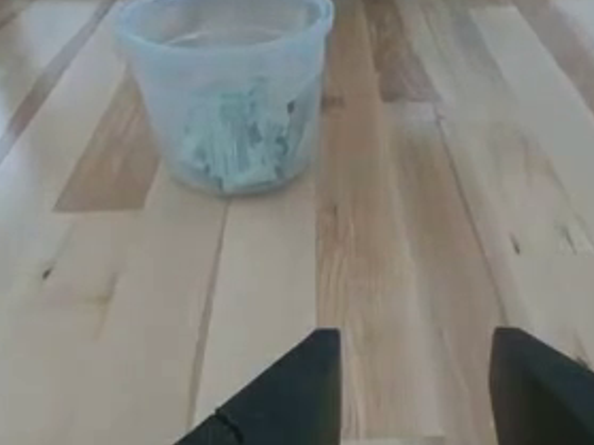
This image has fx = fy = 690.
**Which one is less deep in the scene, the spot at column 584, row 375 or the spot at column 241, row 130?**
Between the spot at column 584, row 375 and the spot at column 241, row 130, the one more in the foreground is the spot at column 584, row 375.

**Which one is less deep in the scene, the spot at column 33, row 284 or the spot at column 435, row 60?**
Between the spot at column 33, row 284 and the spot at column 435, row 60, the one more in the foreground is the spot at column 33, row 284.

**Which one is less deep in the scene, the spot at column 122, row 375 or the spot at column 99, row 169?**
Between the spot at column 122, row 375 and the spot at column 99, row 169, the one more in the foreground is the spot at column 122, row 375.

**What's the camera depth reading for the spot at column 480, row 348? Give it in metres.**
The camera sees the spot at column 480, row 348 at a depth of 0.27 meters.

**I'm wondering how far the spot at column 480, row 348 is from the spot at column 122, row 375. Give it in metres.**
Measured in 3D, the distance from the spot at column 122, row 375 to the spot at column 480, row 348 is 0.14 meters.

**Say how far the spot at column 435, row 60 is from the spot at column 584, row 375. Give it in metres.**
The real-world distance between the spot at column 435, row 60 and the spot at column 584, row 375 is approximately 0.44 meters.

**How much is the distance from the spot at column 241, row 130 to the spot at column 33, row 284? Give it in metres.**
The Euclidean distance from the spot at column 241, row 130 to the spot at column 33, row 284 measures 0.12 meters.

